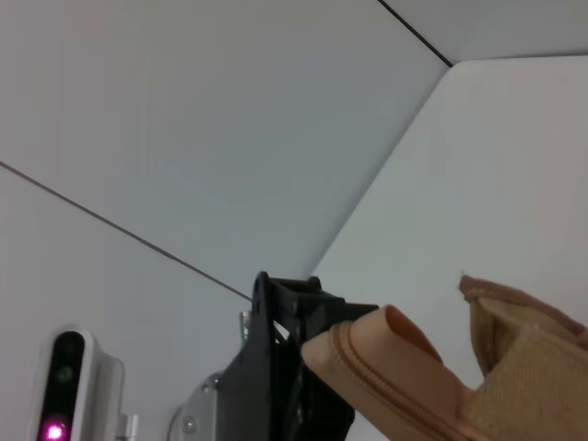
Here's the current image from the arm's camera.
the spot at [347, 297] to the spot at [464, 375] dist (centimetres): 21
the spot at [149, 328] to the spot at [313, 106] dist (centimetres): 34
the spot at [444, 214] to the spot at [208, 39] dist (centimetres): 33
distance from camera to the spot at [313, 106] (centimetres): 73
the spot at [444, 214] depth from viewpoint (centimetres): 60
the spot at [149, 328] depth value (centimetres): 73
the spot at [347, 297] depth value (centimetres): 67
the spot at [106, 140] z-depth (centimetres): 66
